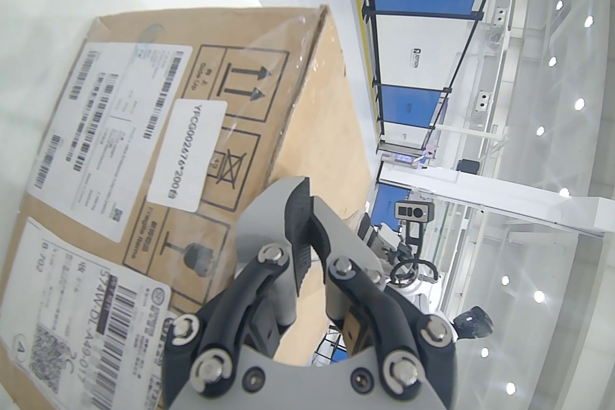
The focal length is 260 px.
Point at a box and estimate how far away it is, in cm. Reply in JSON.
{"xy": [180, 112], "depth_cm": 11.7}
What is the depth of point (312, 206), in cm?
11.6
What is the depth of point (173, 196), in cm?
10.8
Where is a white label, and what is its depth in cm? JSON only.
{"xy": [99, 144], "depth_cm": 12.8}
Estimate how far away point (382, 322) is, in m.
0.068
